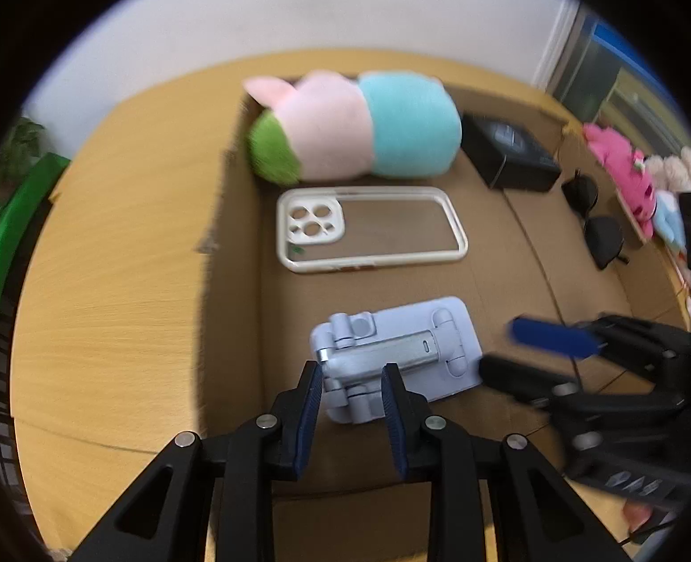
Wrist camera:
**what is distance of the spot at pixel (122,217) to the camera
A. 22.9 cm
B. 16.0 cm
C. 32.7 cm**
A

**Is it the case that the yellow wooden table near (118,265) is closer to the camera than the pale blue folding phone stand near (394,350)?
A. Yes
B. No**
B

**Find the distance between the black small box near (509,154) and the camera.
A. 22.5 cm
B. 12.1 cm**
A

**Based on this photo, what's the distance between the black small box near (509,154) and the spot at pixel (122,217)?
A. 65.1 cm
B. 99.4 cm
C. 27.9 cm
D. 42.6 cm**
D

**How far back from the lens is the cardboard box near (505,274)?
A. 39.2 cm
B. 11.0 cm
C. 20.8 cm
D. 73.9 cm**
C

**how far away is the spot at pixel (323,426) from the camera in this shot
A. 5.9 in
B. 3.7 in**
A

